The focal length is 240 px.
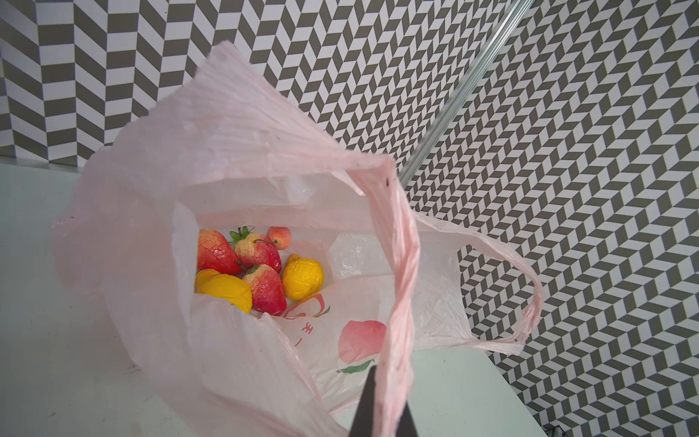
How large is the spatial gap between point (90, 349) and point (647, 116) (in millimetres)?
890

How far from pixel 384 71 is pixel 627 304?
26.55 inches

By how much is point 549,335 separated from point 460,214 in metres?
0.349

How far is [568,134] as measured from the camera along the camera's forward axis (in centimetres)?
54.8

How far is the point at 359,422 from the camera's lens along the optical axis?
6.5 centimetres

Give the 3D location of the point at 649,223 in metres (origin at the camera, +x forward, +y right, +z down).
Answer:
(0.474, 0.542, -0.027)

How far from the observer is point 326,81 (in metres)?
0.464

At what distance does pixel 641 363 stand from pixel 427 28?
30.31 inches

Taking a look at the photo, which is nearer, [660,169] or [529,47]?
[660,169]

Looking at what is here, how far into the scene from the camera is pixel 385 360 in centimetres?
8.0

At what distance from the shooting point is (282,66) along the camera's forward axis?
1.328ft

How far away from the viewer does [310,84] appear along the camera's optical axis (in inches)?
17.80

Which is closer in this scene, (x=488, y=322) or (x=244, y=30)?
(x=244, y=30)

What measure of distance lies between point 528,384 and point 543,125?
59.2 centimetres

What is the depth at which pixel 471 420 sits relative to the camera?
0.433 m

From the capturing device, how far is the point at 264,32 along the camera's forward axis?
1.188 ft

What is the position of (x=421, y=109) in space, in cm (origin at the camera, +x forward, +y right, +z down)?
(65.5, 13.5, -31.8)

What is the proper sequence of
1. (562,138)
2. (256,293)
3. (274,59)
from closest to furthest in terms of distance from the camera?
(256,293)
(274,59)
(562,138)

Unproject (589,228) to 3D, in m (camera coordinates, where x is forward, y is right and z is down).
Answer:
(0.533, 0.475, -0.018)

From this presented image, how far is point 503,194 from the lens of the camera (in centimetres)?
63.8

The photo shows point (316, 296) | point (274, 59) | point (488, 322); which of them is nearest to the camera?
point (316, 296)

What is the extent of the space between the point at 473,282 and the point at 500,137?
37.2cm
